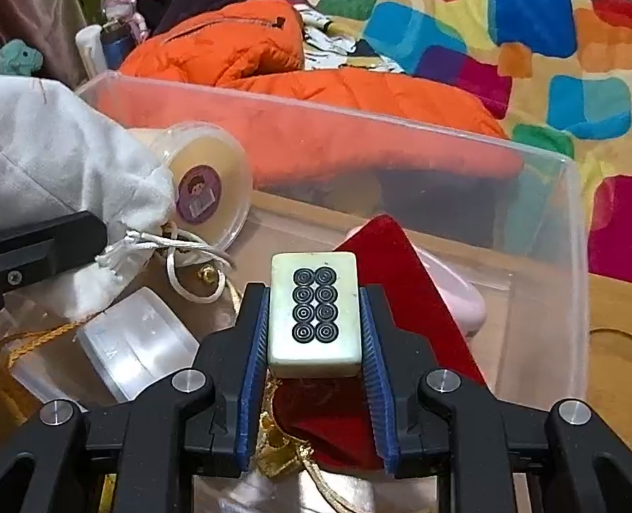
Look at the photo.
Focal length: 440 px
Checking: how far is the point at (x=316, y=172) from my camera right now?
210 mm
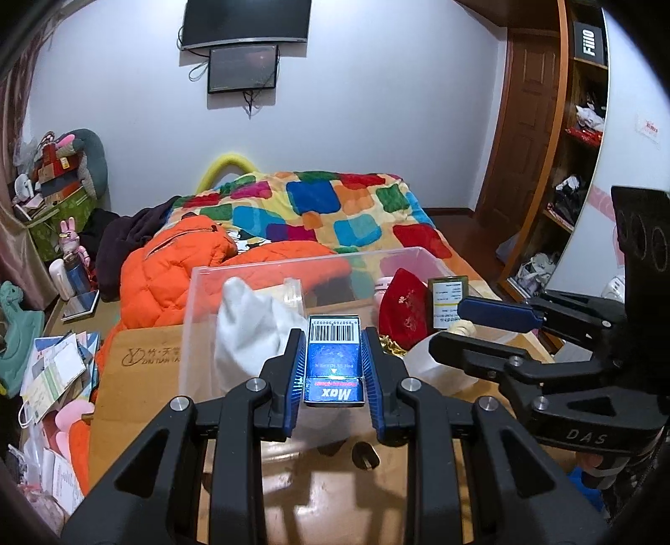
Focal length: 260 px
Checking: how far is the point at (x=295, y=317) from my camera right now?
185 mm
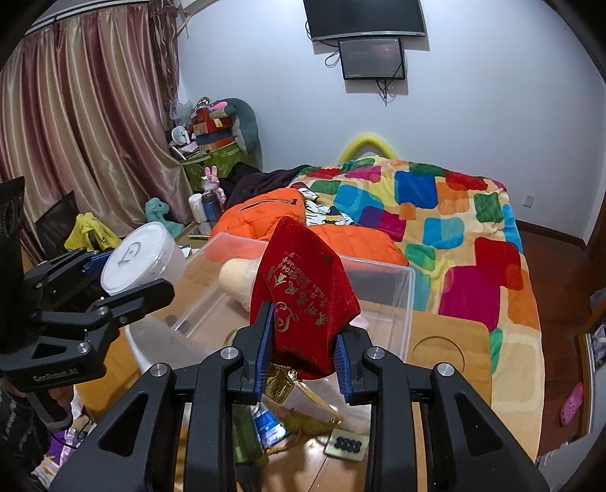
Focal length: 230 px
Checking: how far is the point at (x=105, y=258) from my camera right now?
142 mm
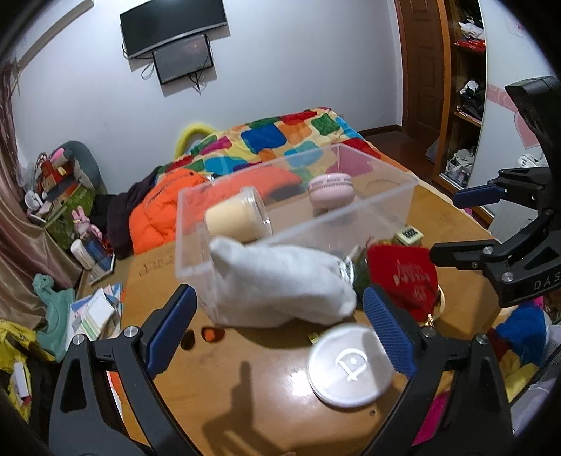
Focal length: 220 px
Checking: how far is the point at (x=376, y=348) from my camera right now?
125 mm
